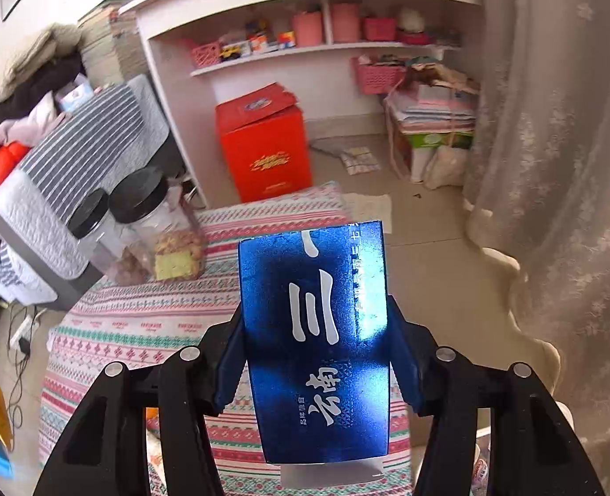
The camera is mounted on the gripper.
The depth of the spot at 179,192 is 0.357 m.
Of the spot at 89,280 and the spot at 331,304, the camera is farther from the spot at 89,280.
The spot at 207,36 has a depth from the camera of 0.695 m.
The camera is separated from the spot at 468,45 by 0.598 m.
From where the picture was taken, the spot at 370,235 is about 0.113 m away.
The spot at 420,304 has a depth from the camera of 0.606 m.
